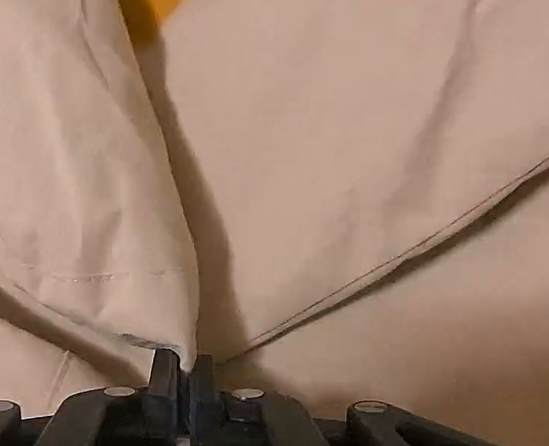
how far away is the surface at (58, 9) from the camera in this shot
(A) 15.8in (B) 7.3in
B

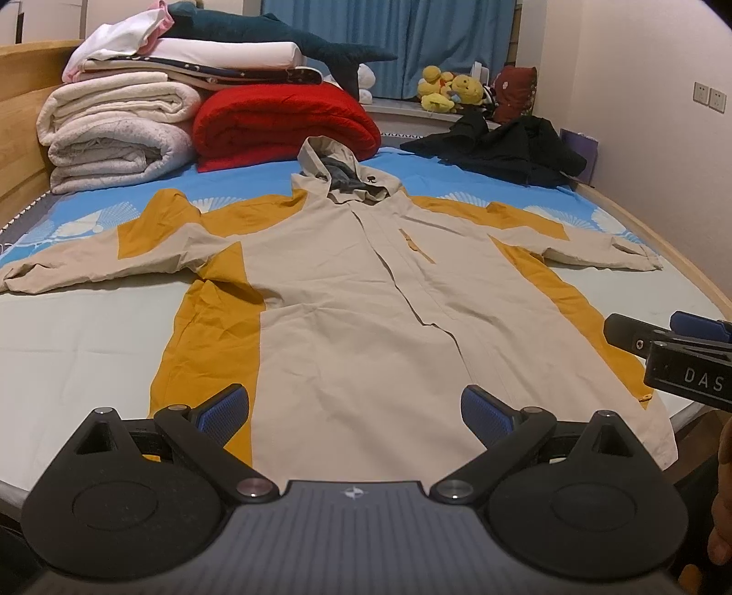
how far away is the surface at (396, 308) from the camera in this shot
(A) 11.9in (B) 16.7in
B

